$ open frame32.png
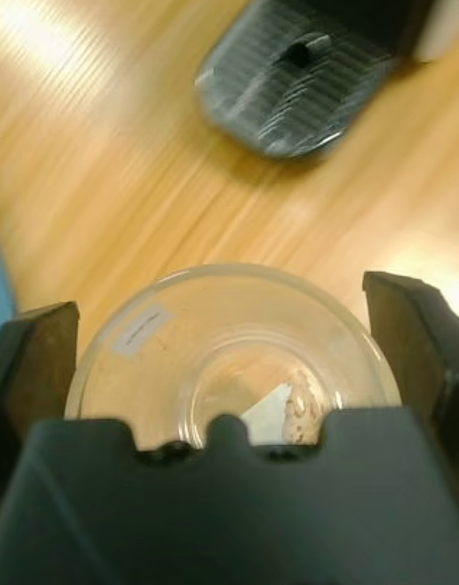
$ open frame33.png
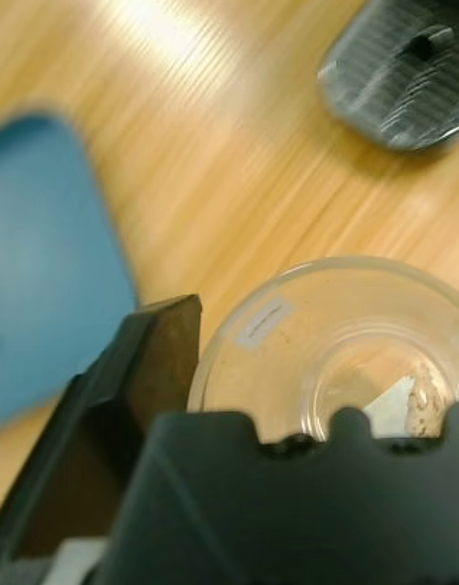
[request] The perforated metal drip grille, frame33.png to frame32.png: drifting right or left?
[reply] Left
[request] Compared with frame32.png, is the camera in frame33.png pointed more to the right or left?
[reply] Left
